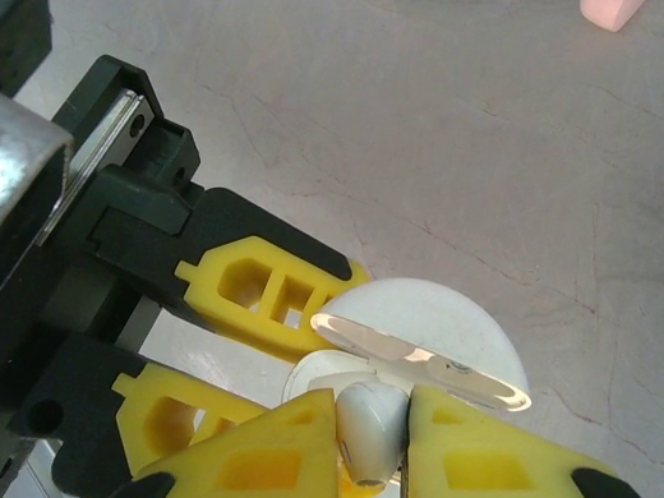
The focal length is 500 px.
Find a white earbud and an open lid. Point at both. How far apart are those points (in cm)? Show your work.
White earbud: at (369, 433), depth ≈ 8.1 cm
Open lid: at (433, 318), depth ≈ 9.9 cm
Offset across the image ≈ 2.0 cm
Depth offset = 9.9 - 8.1 = 1.8 cm
Distance = √(offset across the image² + depth offset²) = √(2.0² + 1.8²) = 2.7 cm
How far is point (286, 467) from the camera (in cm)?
7.0
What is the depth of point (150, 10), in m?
0.381
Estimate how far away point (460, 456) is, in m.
0.069
